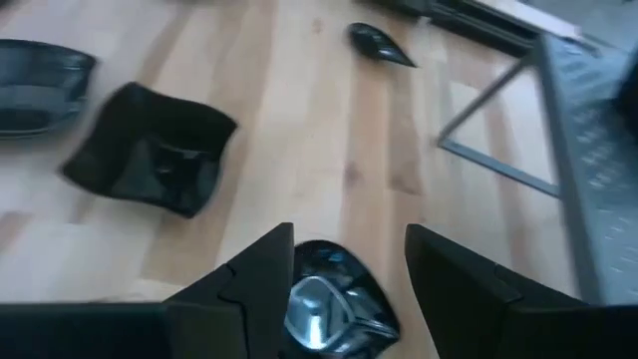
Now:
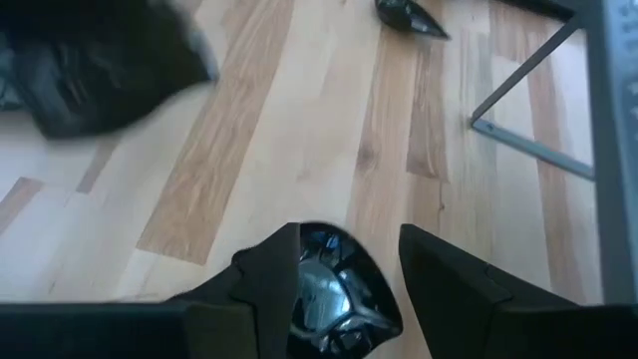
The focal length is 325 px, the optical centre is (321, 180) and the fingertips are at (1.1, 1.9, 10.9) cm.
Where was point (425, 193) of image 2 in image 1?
[405, 207]
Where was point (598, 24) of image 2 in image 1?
[544, 64]
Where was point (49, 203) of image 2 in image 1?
[42, 233]
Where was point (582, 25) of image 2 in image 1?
[531, 63]
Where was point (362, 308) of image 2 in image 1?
[362, 317]
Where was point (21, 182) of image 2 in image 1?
[7, 216]
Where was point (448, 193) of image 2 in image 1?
[424, 206]
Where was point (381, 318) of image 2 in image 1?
[380, 326]
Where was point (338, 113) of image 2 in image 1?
[322, 135]
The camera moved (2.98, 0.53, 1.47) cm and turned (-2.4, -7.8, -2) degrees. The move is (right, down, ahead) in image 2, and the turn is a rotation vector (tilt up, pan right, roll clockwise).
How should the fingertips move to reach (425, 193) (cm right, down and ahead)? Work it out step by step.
Match in image 1: (405, 207)
Lens distortion: small
Without the rotation = (405, 207) rotated by (2.4, 7.8, 2) degrees = (453, 198)
Parallax in x = 453 - 425 = 28 px
Pixels from centre = 453 - 321 = 132 px
Depth = (focal length * move right - pixels from centre * move ahead) / parallax = (325 * 2.98 - 132 * 1.47) / 28 = (968.5 - 194.04) / 28 = 774.46 / 28 = 27.7 cm
Right of the camera = (x - centre x) * depth / focal length = (425 - 321) * 27.7 / 325 = 8.9 cm
Down from the camera = (y - centre y) * depth / focal length = (193 - 180) * 27.7 / 325 = 1.1 cm
From the fingertips = (right, down, depth) - fingertips = (8.9, 1.1, 27.7) - (1.1, 1.9, 10.9) = (7.8, -0.8, 16.8) cm
Between the fingers? no
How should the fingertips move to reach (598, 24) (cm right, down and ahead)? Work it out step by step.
Match in image 1: (544, 64)
Lens distortion: small
Without the rotation = (544, 64) rotated by (2.4, 7.8, 2) degrees = (626, 44)
Parallax in x = 626 - 598 = 28 px
Pixels from centre = 626 - 321 = 305 px
Depth = (focal length * move right - pixels from centre * move ahead) / parallax = (325 * 2.98 - 305 * 1.47) / 28 = (968.5 - 448.35) / 28 = 520.15 / 28 = 18.6 cm
Right of the camera ≈ 16.0 cm
Down from the camera ≈ -9.0 cm
From the fingertips = (right, down, depth) - fingertips = (16.0, -9.0, 18.6) - (1.1, 1.9, 10.9) = (14.9, -10.9, 7.7) cm
Between the fingers? no
